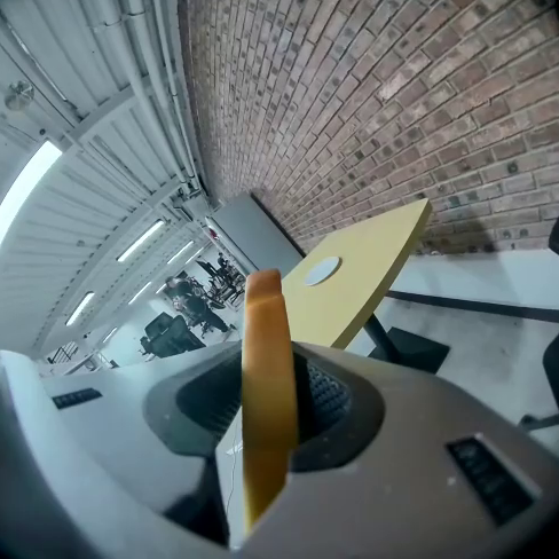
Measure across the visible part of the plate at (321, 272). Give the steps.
Actual size: about 14.3 cm
Opposite edges: (309, 284), (337, 256)
Size in the image = sqrt((337 - 309)^2 + (284 - 256)^2) = 40 px
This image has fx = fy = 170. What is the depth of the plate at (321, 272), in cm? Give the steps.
Distance from the camera = focal length * actual size / size in the image = 170 * 14.3 / 40 = 60.8 cm
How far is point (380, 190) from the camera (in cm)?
73.4
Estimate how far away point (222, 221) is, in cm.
190.1
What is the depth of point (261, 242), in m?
2.00
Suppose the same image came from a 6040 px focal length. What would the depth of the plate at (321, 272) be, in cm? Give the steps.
Distance from the camera = focal length * actual size / size in the image = 6040 * 14.3 / 40 = 2159.3 cm
